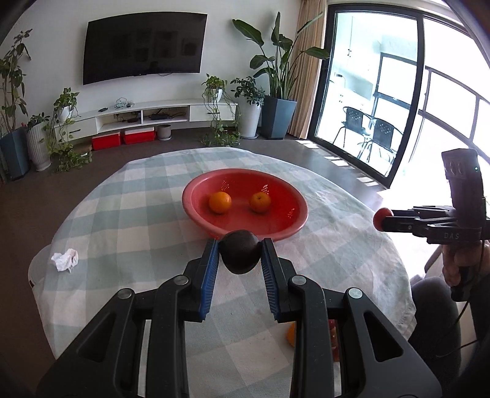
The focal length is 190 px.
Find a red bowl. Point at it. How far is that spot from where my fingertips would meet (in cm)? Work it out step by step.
Where the fingertips would meet: at (238, 245), depth ~ 13.1 cm
Red bowl: at (196, 214), depth ~ 24.5 cm
Forward = object depth - fingertip depth = 24.5 - 13.1 = 11.4 cm
Right of the fingertips ~ -5.6 cm
Down from the fingertips ~ -1.0 cm
Distance = sqrt(forward**2 + right**2 + down**2) = sqrt(11.4**2 + (-5.6)**2 + (-1.0)**2) = 12.7 cm
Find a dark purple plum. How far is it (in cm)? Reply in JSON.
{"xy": [240, 255], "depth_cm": 11.1}
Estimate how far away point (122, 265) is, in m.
0.21
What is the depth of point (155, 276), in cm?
21.5
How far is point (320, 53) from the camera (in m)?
1.34
